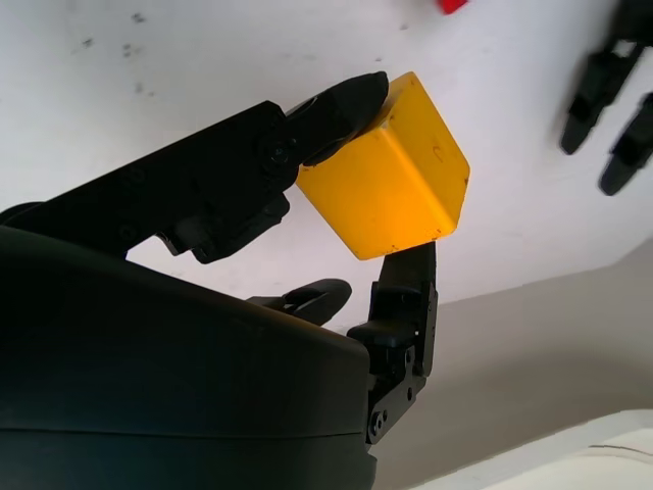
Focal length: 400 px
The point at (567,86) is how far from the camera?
Close to 0.344 m.
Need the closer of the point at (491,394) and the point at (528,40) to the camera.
The closer one is the point at (528,40).
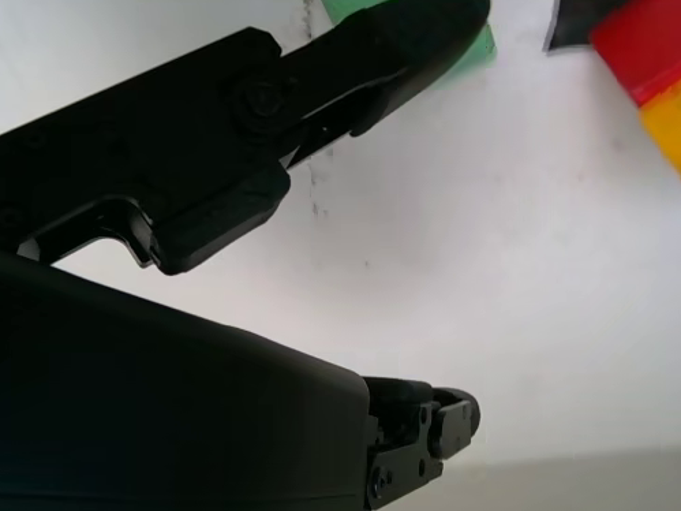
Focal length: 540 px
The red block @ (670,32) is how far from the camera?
Close to 0.205 m.
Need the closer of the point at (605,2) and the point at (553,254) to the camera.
The closer one is the point at (605,2).
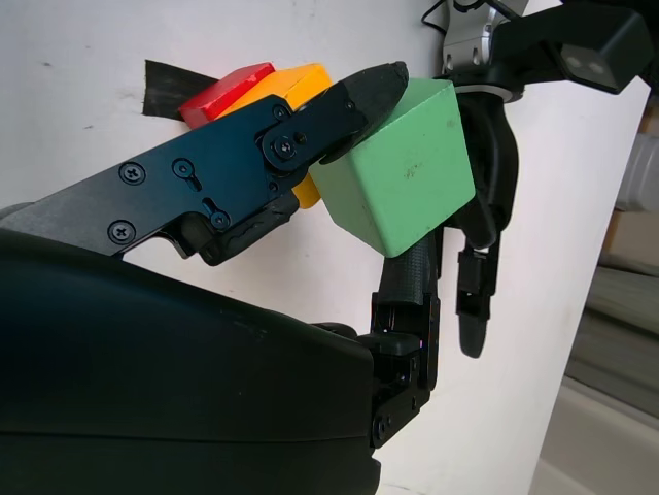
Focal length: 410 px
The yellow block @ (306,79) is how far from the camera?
Close to 0.174 m.
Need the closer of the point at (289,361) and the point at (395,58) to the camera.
The closer one is the point at (289,361).
